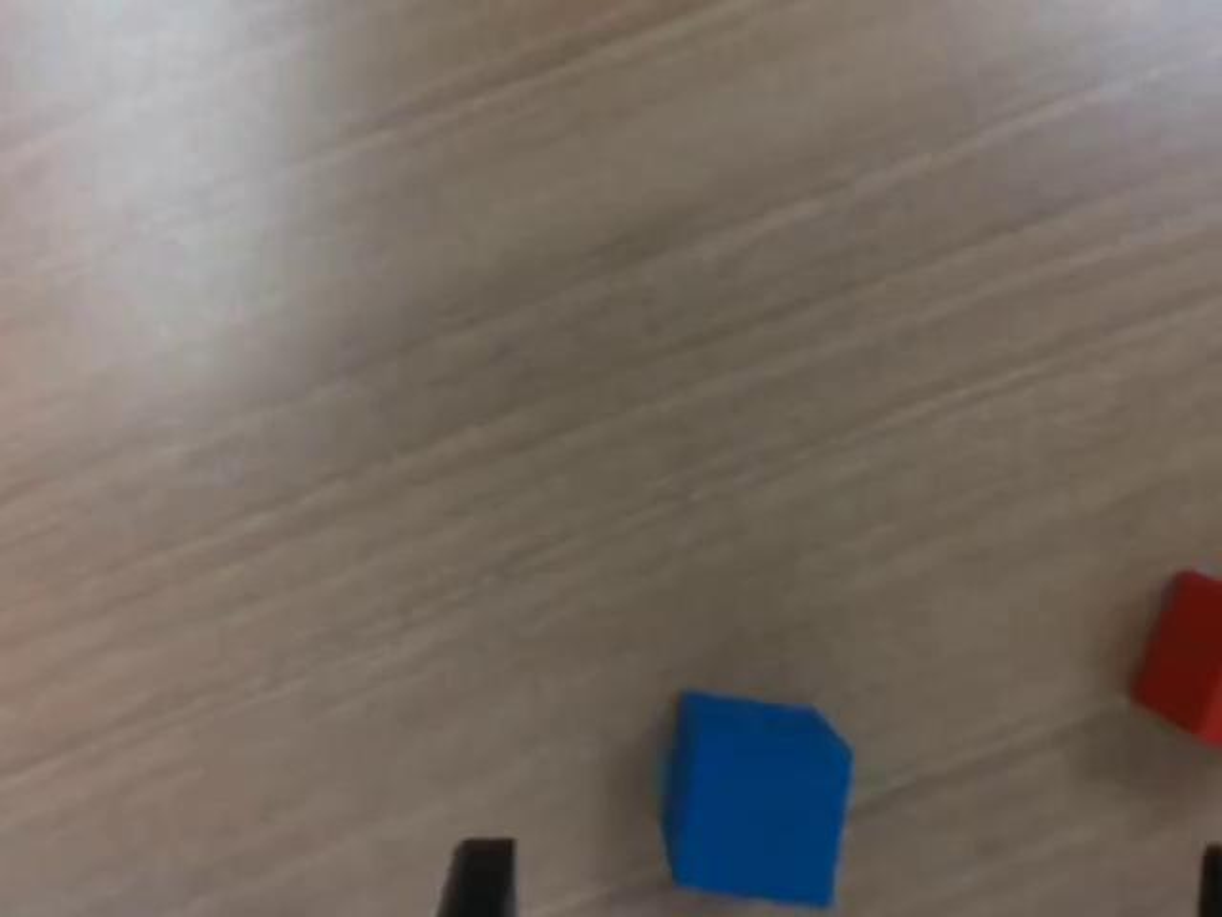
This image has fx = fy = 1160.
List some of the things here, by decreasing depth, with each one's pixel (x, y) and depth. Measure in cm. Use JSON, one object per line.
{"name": "red cube", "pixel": [1179, 679], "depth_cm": 20.1}
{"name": "blue cube", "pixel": [757, 799], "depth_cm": 18.4}

